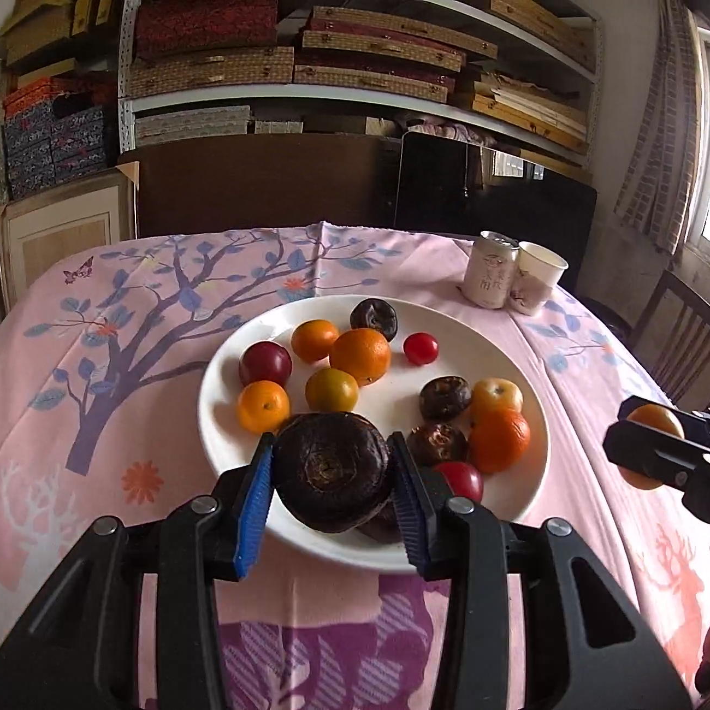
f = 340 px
What gripper opening do I need for the dark brown wrinkled fruit at <331, 470>? I need it in cm.
Something like 3.7cm.
Say the depth of the white plate at <515, 487>. I need it in cm.
Roughly 18.5cm.
Could you estimate how far the dark brown wrinkled fruit at <331, 470> is from the camera? I need it in cm.
Roughly 10.4cm from the viewpoint.
